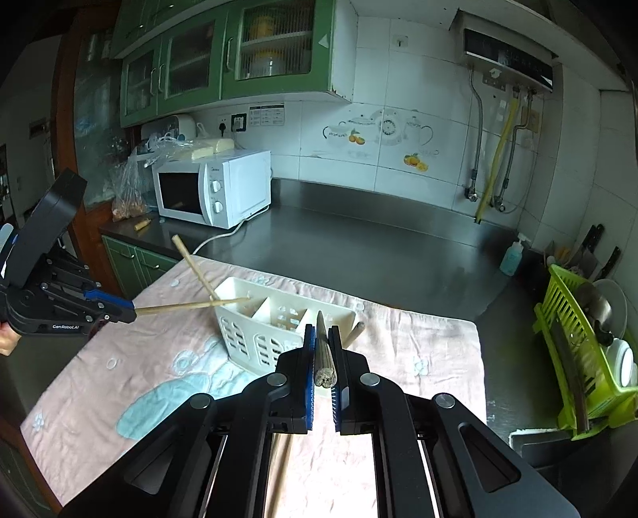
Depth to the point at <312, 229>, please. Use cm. 87.5 cm.
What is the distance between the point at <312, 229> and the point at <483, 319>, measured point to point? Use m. 0.633 m.
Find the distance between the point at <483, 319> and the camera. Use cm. 52.2 cm.
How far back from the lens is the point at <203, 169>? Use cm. 70.9 cm.
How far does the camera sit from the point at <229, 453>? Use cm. 4.4 cm.
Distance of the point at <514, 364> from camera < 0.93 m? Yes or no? Yes.
